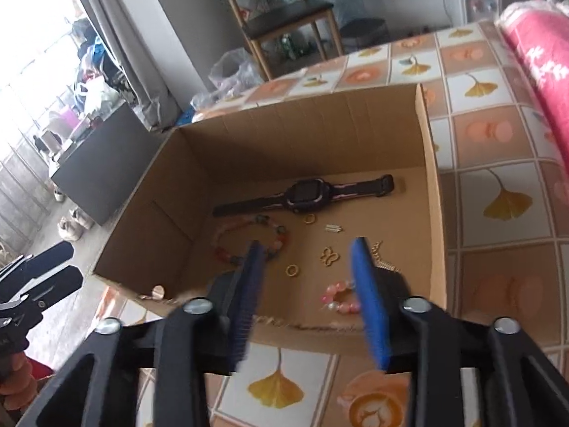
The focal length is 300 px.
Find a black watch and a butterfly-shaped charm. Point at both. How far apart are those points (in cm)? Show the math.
Black watch: at (301, 195), depth ≈ 34.1 cm
Butterfly-shaped charm: at (329, 256), depth ≈ 29.2 cm
Offset across the image ≈ 6.3 cm
Depth offset = 34.1 − 29.2 = 4.9 cm
Straight-line distance = √(offset across the image² + depth offset²) = √(6.3² + 4.9²) = 8.0 cm
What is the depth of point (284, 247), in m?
0.317
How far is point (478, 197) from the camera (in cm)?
27.3
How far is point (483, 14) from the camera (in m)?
1.236
